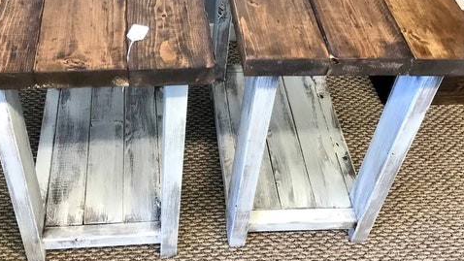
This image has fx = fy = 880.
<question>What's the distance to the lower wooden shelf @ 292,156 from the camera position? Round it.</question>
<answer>Roughly 206 centimeters.</answer>
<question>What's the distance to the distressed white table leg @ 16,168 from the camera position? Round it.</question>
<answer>Roughly 165 centimeters.</answer>
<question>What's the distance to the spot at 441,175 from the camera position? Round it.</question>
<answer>Roughly 215 centimeters.</answer>
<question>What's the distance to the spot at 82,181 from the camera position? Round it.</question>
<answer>Roughly 194 centimeters.</answer>
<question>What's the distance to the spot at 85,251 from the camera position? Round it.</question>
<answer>Roughly 191 centimeters.</answer>
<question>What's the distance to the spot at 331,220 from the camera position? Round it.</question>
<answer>Roughly 194 centimeters.</answer>
